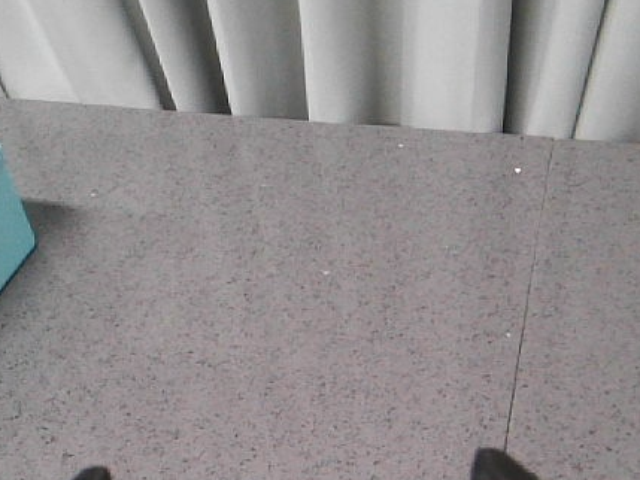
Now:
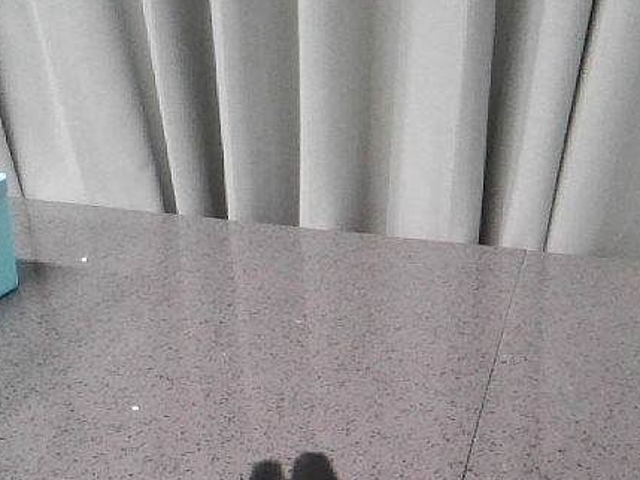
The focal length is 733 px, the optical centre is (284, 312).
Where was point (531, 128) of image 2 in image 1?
[564, 13]
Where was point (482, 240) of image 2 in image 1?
[507, 127]
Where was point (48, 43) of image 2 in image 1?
out of view
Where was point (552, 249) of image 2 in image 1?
[582, 135]
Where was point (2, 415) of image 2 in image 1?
[64, 425]
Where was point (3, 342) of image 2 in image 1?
[41, 326]
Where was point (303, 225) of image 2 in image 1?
[313, 119]
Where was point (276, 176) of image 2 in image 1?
[278, 61]
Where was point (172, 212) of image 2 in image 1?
[170, 108]
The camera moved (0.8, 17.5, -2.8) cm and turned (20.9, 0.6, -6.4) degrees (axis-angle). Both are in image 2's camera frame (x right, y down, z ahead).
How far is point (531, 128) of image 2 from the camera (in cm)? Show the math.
Match in image 1: (564, 13)
Lens distortion: small
Corrected for the turn = (564, 13) rotated by (-20.9, -0.6, 6.4) degrees = (552, 325)
Shift in y = 325 - 128 = 197 px
Pixels from centre = 325 - 312 = 13 px
Depth = (focal length × move down - pixels from centre × move ahead) / shift = (733 × 17.5 - 13 × (-2.8)) / 197 = (12827.5 - (-36.4)) / 197 = 12863.9 / 197 = 65.3 cm
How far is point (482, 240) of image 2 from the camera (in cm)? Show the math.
Match in image 1: (507, 127)
Lens distortion: small
Corrected for the turn = (507, 127) rotated by (-20.9, -0.6, 6.4) degrees = (499, 423)
Shift in y = 423 - 240 = 183 px
Pixels from centre = 423 - 312 = 111 px
Depth = (focal length × move down - pixels from centre × move ahead) / shift = (733 × 17.5 - 111 × (-2.8)) / 183 = (12827.5 - (-310.8)) / 183 = 13138.3 / 183 = 71.8 cm
